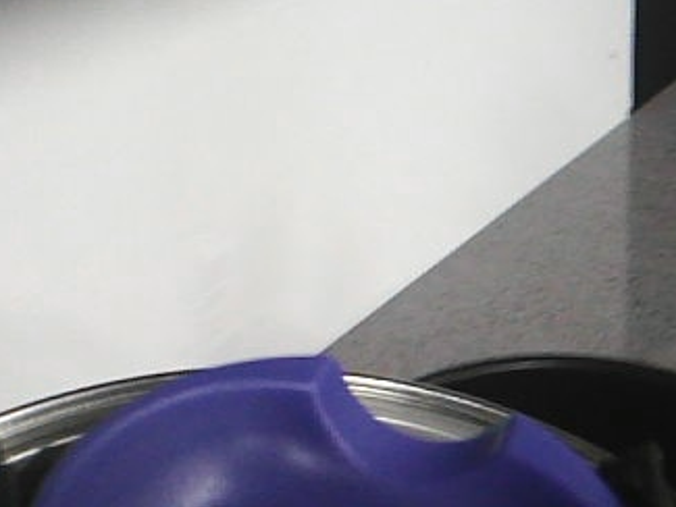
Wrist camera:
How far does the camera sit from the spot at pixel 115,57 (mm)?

The spot at pixel 115,57 sits about 457mm away.

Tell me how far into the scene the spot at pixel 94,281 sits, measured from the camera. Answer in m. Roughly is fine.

The spot at pixel 94,281 sits about 0.48m away.

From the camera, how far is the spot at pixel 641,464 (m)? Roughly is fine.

Looks like 0.10m.

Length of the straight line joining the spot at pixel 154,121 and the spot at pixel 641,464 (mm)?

Estimated: 414mm.

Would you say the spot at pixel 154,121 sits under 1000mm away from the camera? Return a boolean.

True

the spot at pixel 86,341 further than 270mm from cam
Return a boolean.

True

